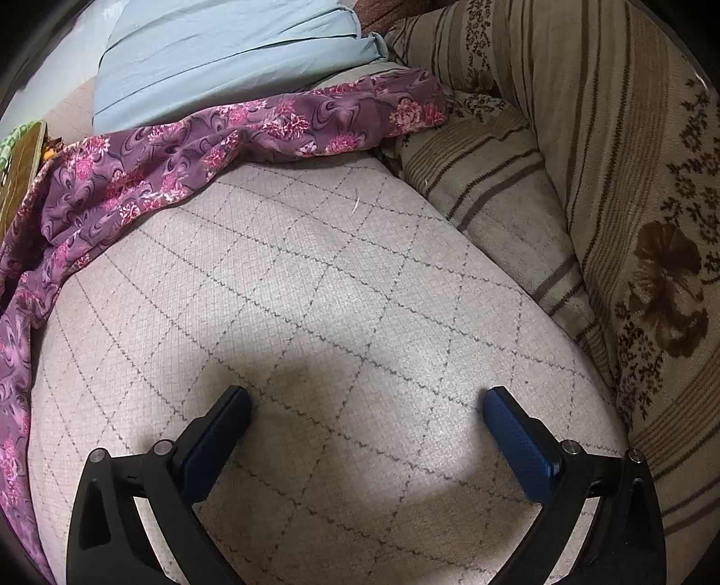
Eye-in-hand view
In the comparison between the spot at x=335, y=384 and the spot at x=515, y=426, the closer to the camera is the spot at x=515, y=426.
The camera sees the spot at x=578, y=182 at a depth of 11.1 centimeters.
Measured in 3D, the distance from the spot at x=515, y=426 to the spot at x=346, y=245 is 11.9 centimeters.
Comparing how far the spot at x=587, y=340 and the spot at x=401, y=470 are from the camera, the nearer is the spot at x=401, y=470.
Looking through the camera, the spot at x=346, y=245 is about 14.9 centimeters away.
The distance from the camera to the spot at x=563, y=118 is 10.7 centimeters.
